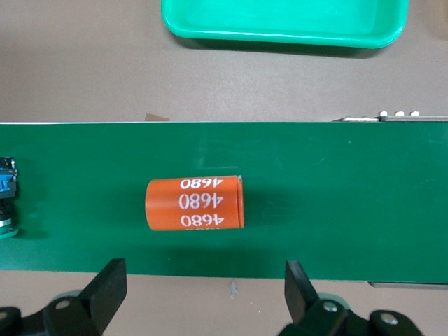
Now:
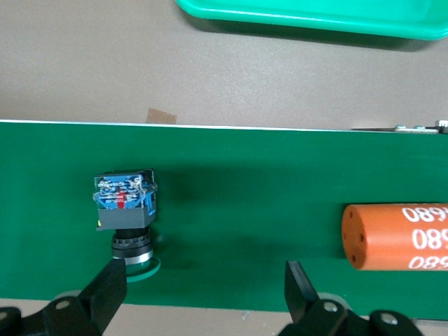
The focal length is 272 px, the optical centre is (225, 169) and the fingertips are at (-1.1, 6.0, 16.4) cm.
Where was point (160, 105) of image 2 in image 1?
[155, 110]
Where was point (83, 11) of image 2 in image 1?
[92, 36]
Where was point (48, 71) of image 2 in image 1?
[64, 85]
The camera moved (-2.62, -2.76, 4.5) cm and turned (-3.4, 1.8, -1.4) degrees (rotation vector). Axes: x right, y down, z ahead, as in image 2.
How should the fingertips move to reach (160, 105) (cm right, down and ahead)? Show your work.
Match in image 1: (155, 110)
Lens distortion: small
With the camera's turn undone = (155, 110) rotated by (3.4, -1.8, 1.4) degrees = (146, 90)
Parallax in y = 90 - 105 = -15 px
Pixels from centre = 90 - 169 = -79 px
Depth = (focal length × move down - pixels from centre × move ahead) / parallax = (272 × (-2.76) - (-79) × 4.5) / (-15) = (-750.72 - (-355.5)) / (-15) = -395.22 / (-15) = 26.3 cm
Right of the camera = (x - centre x) × depth / focal length = (160 - 225) × 26.3 / 272 = -6.3 cm
Down from the camera = (y - centre y) × depth / focal length = (105 - 169) × 26.3 / 272 = -6.2 cm
From the fingertips = (right, down, depth) - fingertips = (-6.3, -6.2, 26.3) - (-1.1, 6.0, 16.4) = (-5.2, -12.2, 9.9) cm
If I closed now, would that point be between the fingertips? no
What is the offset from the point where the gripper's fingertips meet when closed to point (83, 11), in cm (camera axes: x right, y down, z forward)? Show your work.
Match in image 1: (92, 36)
Lens distortion: small
With the camera's turn undone = (92, 36) rotated by (3.4, -1.8, 1.4) degrees = (80, 9)
Parallax in x = 80 - 83 = -3 px, too small to triangulate
Depth by eye ≈ 25.8 cm
Right of the camera ≈ -13.7 cm
Down from the camera ≈ -15.2 cm
From the fingertips = (right, down, depth) - fingertips = (-13.7, -15.2, 25.8) - (-1.1, 6.0, 16.4) = (-12.6, -21.2, 9.4) cm
If I closed now, would that point be between the fingertips? no
